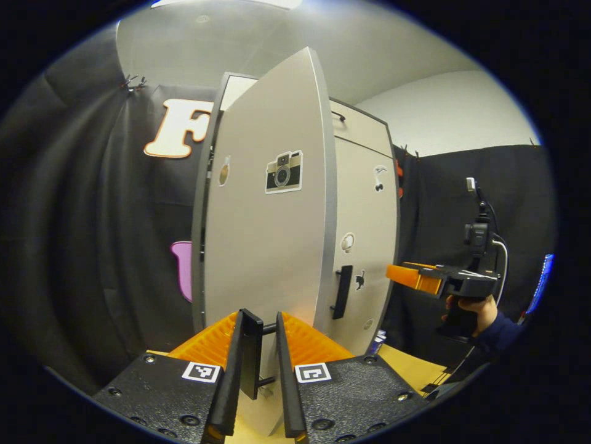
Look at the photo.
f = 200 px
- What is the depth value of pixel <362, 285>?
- That's 0.454 metres.
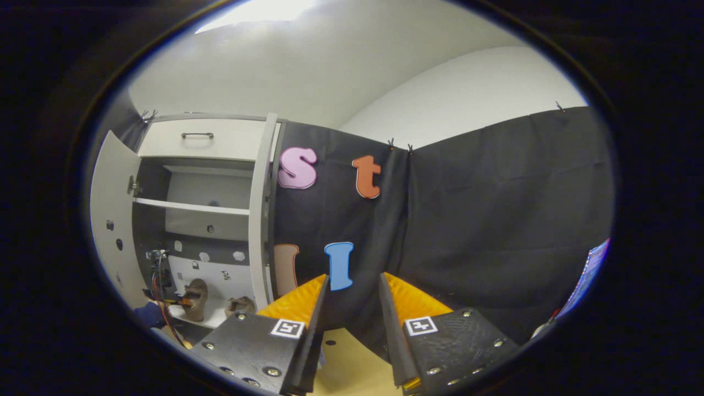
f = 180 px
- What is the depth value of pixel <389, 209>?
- That's 0.952 metres.
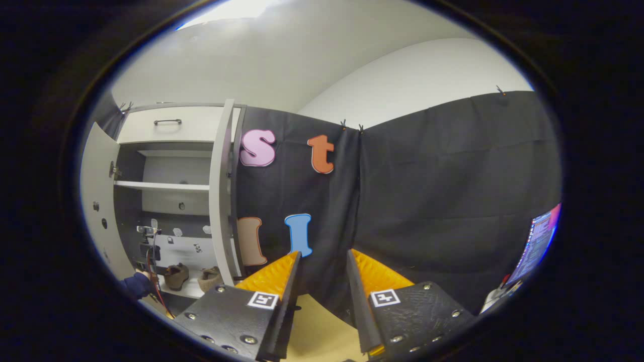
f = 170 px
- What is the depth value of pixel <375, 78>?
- That's 1.324 metres.
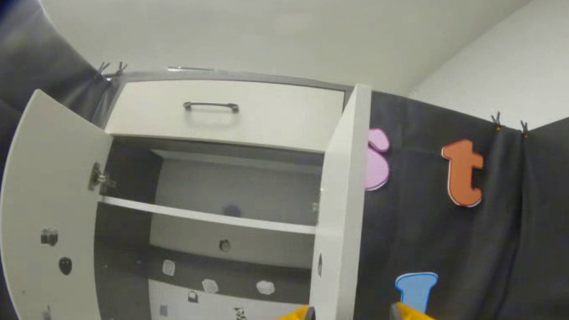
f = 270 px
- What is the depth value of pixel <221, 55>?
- That's 2.531 metres.
